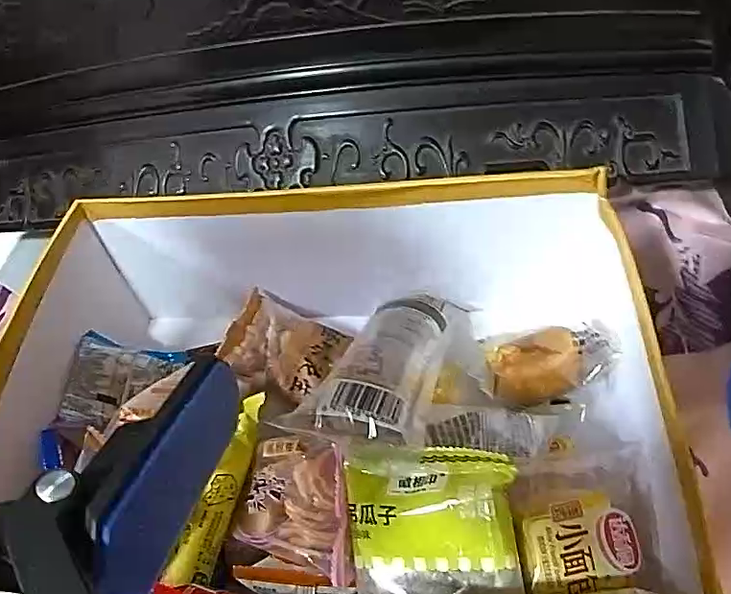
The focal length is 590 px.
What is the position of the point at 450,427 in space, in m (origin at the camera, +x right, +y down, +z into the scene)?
(0.036, 0.059, 0.261)

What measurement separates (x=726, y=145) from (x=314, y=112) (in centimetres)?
28.3

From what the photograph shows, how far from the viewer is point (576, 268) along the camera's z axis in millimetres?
325

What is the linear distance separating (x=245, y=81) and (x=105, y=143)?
5.19 inches

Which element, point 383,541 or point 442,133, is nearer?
point 383,541

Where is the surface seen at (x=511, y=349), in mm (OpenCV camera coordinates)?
(81, 31, 325)

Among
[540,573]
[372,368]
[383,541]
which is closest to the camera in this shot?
[540,573]

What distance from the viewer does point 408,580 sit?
0.739 ft

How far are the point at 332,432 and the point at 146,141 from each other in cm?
27.4

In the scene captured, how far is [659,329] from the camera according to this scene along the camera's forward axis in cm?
34.6

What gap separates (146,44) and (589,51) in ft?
1.004

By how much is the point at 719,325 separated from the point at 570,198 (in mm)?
153

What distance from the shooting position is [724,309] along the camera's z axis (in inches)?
13.52

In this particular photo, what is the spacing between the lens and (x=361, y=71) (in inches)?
14.52

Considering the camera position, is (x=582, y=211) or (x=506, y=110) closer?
(x=582, y=211)

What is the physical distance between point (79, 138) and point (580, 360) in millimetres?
399

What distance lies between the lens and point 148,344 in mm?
414

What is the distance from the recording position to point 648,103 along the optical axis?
1.145ft

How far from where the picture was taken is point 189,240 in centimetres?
35.3

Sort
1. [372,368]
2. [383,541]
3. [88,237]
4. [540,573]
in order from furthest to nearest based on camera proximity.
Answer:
[88,237] → [372,368] → [383,541] → [540,573]

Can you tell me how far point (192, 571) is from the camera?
0.251m

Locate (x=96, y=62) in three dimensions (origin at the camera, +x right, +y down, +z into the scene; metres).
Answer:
(-0.207, -0.159, 0.380)
